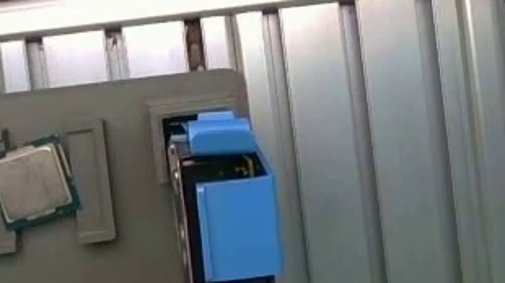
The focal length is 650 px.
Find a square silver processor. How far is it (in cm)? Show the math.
Location: (31, 178)
Opposite edges: (20, 149), (42, 215)
Size in the image = √((42 - 20)² + (215 - 149)²) = 70 px
True size ≈ 3.3 cm
Distance = focal length × true size / size in the image = 650 × 3.3 / 70 = 30.6 cm
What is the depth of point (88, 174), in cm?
30.7
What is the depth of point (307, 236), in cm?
32.9
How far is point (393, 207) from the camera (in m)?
0.33
